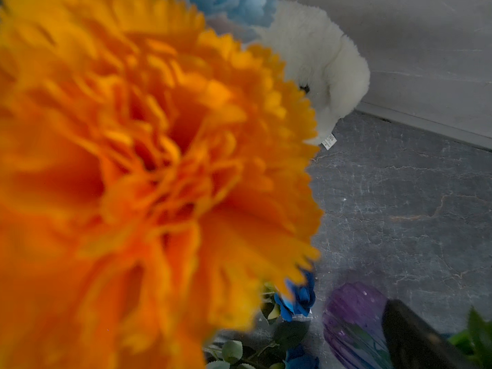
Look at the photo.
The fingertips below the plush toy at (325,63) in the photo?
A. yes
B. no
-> A.
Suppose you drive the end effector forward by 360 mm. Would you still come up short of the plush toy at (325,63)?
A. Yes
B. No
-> B.
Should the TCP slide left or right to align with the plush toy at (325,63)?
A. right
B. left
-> A.
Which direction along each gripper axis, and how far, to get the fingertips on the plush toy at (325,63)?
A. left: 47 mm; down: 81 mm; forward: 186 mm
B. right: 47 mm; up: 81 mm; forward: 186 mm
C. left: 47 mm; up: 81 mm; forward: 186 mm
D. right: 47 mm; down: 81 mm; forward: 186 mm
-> B.
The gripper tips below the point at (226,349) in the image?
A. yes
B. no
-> B.
